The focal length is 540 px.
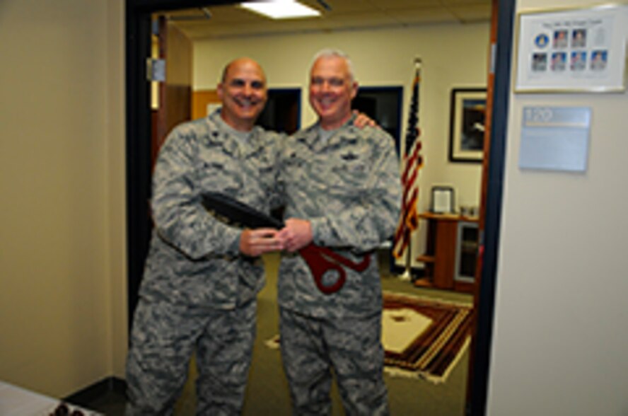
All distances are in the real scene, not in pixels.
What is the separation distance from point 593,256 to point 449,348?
79.7 inches

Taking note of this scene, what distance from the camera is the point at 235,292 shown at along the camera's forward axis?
73.3 inches

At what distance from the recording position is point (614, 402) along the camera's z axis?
1629 millimetres

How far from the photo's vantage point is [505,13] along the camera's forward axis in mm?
1688

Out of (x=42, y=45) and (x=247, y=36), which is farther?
(x=247, y=36)

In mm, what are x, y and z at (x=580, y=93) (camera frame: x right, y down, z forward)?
(788, -338, 1603)

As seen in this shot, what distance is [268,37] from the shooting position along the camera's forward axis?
6137 mm

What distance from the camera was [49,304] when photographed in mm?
2354

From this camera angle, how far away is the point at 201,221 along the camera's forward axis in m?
1.74

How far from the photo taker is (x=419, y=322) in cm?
402

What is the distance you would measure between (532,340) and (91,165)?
6.40 feet

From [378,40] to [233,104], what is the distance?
4.09m

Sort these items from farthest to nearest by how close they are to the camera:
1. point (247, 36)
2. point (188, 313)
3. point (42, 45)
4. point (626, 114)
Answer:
1. point (247, 36)
2. point (42, 45)
3. point (188, 313)
4. point (626, 114)

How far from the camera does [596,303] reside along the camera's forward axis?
5.33 ft

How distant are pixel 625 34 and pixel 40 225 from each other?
2230 mm

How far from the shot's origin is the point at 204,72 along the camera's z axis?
21.5ft

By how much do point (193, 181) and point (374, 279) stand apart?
2.27ft

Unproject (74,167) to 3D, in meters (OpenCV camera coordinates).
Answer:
(-1.05, -0.18, 2.38)

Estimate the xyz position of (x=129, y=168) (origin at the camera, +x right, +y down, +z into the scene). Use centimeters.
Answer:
(-83, -18, 245)

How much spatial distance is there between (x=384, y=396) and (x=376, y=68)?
4335 millimetres

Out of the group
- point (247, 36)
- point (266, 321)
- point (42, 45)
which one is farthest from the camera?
point (247, 36)

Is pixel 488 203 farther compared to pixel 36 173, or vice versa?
pixel 36 173
